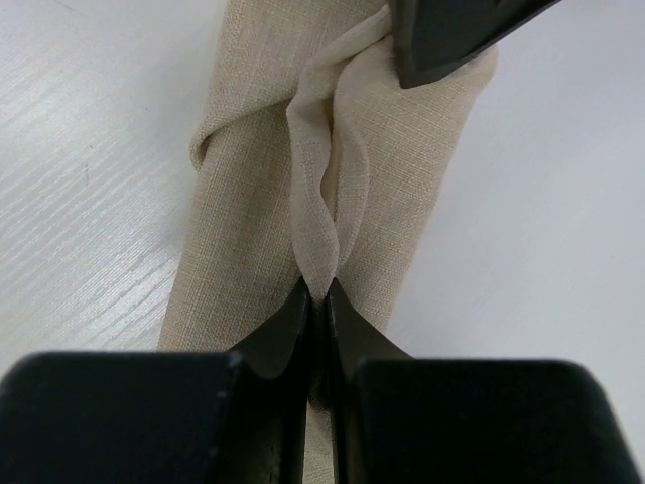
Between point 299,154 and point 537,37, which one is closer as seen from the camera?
point 299,154

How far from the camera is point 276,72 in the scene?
128 millimetres

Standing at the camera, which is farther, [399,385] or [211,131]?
[211,131]

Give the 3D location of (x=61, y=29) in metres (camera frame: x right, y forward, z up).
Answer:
(-0.083, 0.123, 0.067)

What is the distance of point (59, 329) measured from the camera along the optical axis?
0.135 m

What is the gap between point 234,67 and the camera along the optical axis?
12.6 centimetres

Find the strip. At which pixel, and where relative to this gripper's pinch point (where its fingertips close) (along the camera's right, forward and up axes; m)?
(242, 202), offset (-0.025, -0.017, 0.031)

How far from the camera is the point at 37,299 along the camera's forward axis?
5.20 inches

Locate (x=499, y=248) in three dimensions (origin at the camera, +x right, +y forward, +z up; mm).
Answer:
(78, 174, -3)

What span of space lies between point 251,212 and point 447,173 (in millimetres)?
83

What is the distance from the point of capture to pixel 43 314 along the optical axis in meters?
0.133

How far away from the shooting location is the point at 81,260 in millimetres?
134

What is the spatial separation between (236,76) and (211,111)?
0.046 feet

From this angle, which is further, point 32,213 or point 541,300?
point 541,300

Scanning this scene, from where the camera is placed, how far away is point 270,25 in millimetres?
127

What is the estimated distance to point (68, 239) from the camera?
13.2 centimetres

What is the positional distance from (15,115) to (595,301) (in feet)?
0.823

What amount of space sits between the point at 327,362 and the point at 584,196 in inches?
5.76
